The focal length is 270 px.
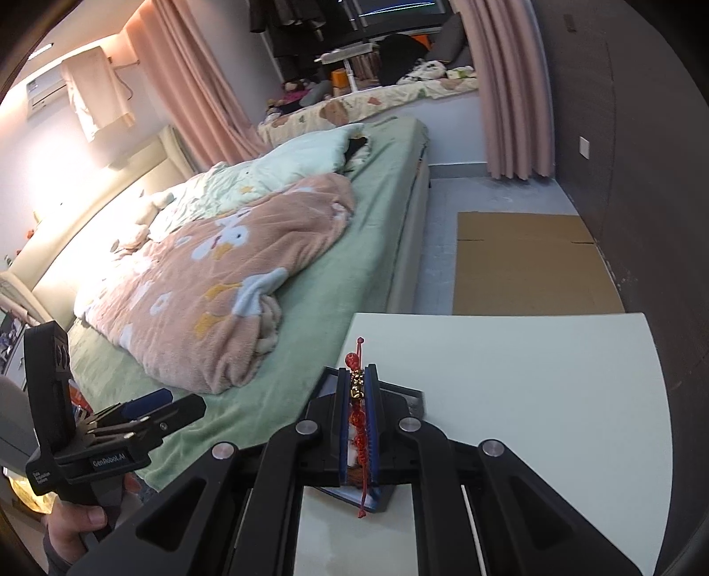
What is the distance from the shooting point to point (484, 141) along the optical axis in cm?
129.8

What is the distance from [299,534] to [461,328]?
12.22 inches

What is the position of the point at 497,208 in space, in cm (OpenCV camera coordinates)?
(73.9, -49.3, 121.0)

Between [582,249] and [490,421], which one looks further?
[582,249]

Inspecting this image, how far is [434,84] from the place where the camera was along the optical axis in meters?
1.13

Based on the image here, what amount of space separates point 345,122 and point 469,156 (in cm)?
80.9

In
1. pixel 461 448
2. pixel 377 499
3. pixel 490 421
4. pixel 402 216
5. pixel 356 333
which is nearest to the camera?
pixel 461 448

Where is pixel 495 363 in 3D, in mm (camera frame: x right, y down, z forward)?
(162, 69, 279)

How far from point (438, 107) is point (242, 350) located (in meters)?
1.63

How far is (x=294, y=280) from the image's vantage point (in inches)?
19.91

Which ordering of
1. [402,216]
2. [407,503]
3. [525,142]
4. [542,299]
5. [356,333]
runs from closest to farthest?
[407,503] → [356,333] → [402,216] → [542,299] → [525,142]

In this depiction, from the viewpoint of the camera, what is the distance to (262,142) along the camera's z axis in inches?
65.89

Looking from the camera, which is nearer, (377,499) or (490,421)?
(377,499)

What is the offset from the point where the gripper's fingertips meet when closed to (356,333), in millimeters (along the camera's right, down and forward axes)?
(2, 4, 244)

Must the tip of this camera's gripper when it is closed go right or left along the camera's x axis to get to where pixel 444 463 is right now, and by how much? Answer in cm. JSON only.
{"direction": "right", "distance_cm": 2.2}

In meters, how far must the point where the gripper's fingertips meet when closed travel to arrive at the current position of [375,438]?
0.06

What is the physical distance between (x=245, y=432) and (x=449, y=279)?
89.5 cm

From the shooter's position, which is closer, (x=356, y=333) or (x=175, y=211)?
(x=356, y=333)

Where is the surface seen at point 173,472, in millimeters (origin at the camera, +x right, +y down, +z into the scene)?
(-278, 259, 287)

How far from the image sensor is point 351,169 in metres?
0.80

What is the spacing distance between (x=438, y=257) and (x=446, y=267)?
0.242 feet

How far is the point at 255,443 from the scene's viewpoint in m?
0.30

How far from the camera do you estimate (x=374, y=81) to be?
1.51 m

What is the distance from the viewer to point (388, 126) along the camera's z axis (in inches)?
46.32

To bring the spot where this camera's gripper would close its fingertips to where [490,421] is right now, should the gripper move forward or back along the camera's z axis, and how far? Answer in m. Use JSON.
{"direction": "forward", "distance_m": 0.109}

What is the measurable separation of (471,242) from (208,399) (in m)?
1.12

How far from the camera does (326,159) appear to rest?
29.43 inches
